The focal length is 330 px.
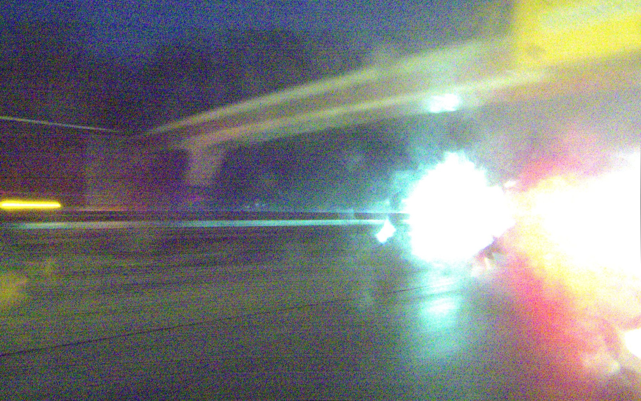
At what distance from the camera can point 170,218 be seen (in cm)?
1067

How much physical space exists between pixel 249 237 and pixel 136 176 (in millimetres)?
7851

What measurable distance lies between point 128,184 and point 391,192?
106 ft

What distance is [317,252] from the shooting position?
1044 centimetres

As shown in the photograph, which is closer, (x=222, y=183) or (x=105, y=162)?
(x=105, y=162)

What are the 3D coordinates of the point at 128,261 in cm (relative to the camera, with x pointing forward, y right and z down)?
(776, -459, 132)

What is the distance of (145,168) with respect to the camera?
1479 centimetres

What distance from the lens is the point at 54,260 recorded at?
7187 millimetres

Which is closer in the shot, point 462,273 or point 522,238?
point 462,273

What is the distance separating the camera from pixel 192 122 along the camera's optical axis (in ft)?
78.0

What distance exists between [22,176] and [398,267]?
14.5m

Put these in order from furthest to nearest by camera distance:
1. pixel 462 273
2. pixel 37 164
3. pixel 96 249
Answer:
pixel 37 164 > pixel 96 249 > pixel 462 273

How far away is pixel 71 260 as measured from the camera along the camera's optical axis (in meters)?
7.31

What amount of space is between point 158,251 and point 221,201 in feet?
70.6

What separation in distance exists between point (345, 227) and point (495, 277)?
5.71 metres

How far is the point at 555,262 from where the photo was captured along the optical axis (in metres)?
9.16

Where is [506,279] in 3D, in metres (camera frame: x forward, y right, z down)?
(6.83, 3.83, 1.52)

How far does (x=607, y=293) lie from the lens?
582 cm

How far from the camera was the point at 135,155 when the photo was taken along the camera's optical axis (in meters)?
14.6

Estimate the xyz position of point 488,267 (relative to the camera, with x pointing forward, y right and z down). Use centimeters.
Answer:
(797, 402, 150)

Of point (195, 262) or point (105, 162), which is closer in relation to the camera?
point (195, 262)

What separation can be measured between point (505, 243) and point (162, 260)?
12573 millimetres

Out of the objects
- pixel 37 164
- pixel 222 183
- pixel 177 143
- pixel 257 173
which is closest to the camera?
pixel 37 164
